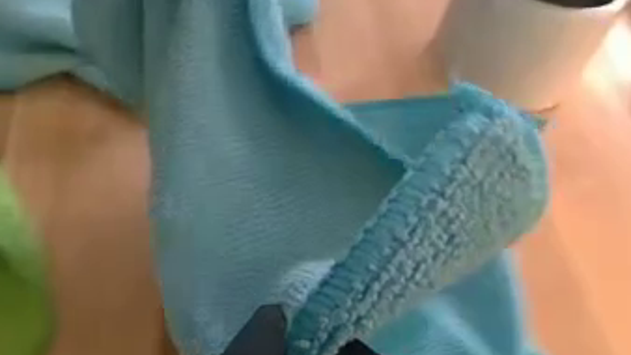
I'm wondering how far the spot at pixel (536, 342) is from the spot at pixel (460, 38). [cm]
20.3 cm
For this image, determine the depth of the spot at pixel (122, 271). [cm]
27.7 cm
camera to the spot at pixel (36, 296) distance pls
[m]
0.246 m
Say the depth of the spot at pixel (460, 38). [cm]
41.2 cm
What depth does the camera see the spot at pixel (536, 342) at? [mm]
298 mm
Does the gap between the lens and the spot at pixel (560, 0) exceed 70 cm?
no
